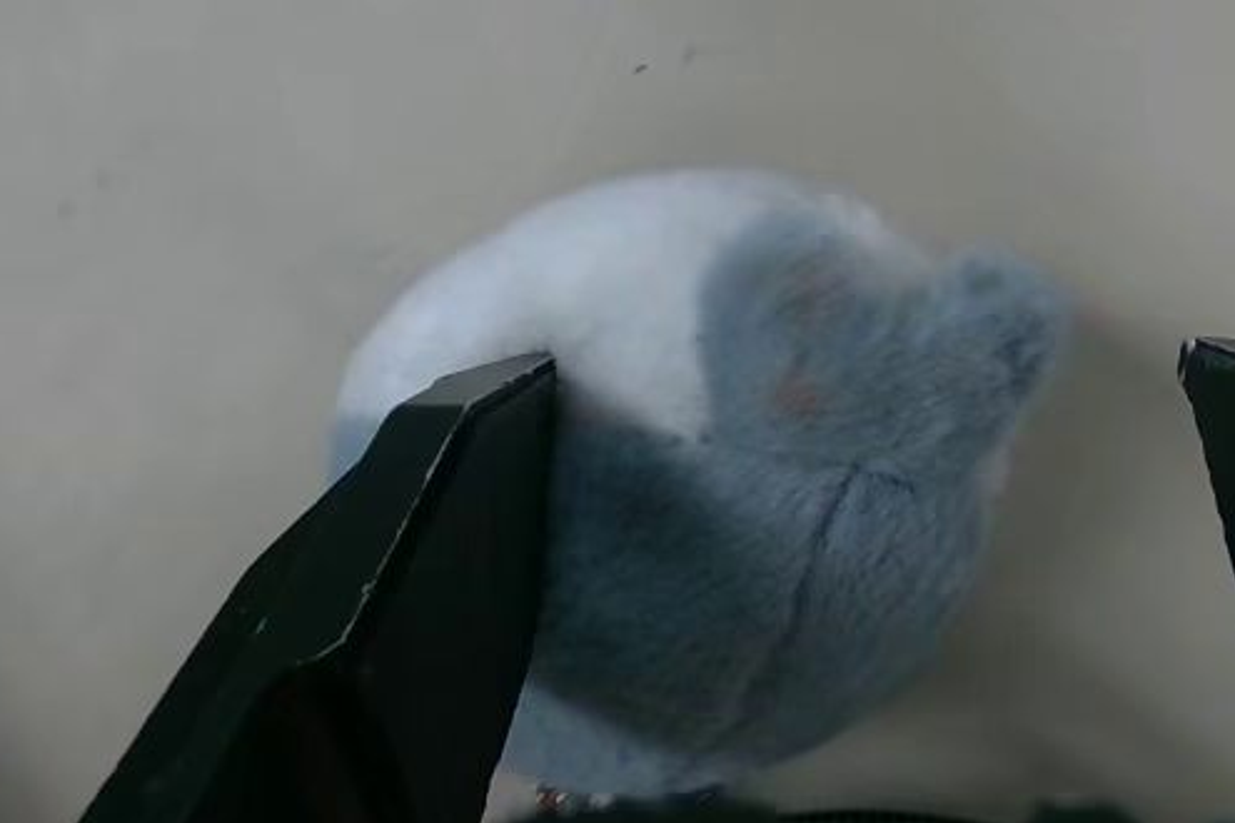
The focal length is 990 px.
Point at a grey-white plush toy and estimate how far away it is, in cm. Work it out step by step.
Position in the image: (724, 549)
Edge pixels: (545, 783), (771, 175)
Size in the image = √((771 − 545)² + (783 − 175)²) = 649 px
True size ≈ 6.2 cm
Depth = focal length × true size ÷ size in the image = 990 × 6.2 ÷ 649 = 9.5 cm
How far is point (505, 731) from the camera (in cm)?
7.6
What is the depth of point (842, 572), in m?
0.088
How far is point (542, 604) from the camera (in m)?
0.088
